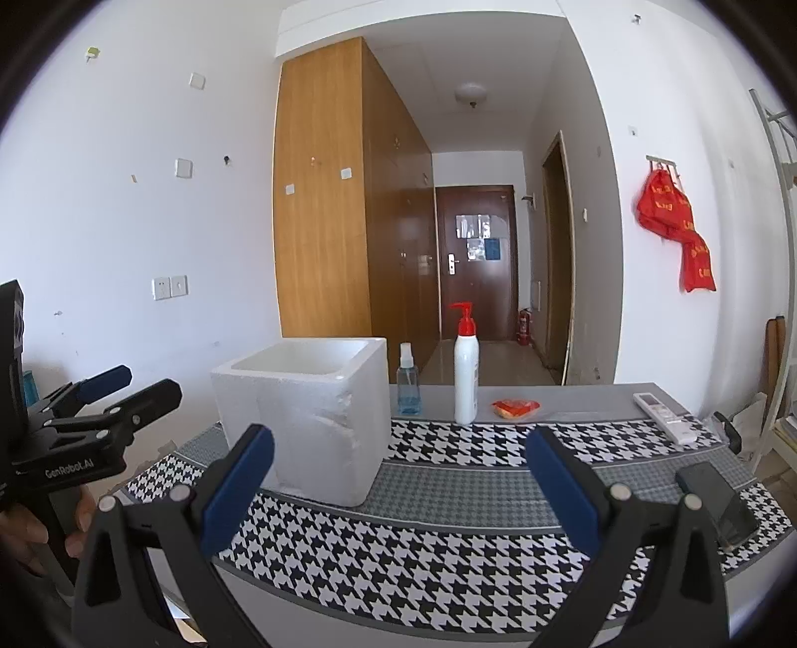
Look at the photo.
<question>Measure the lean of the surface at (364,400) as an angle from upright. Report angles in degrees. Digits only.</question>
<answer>1</answer>
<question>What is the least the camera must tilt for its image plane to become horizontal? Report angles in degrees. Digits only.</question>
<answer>79</answer>
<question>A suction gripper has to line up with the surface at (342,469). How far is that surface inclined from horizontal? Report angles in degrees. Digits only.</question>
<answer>90</answer>
